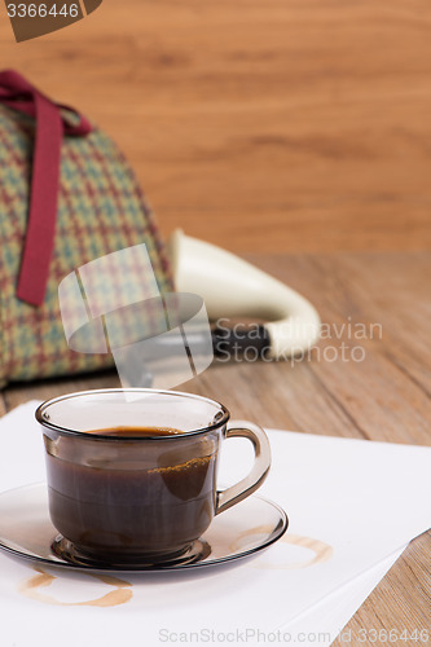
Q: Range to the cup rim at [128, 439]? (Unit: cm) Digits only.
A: 60
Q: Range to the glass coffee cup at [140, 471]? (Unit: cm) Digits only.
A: 60
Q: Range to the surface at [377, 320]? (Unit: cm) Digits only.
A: 115
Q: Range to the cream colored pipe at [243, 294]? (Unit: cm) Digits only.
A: 103
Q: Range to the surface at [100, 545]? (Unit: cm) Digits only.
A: 61
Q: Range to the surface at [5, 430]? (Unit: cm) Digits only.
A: 81
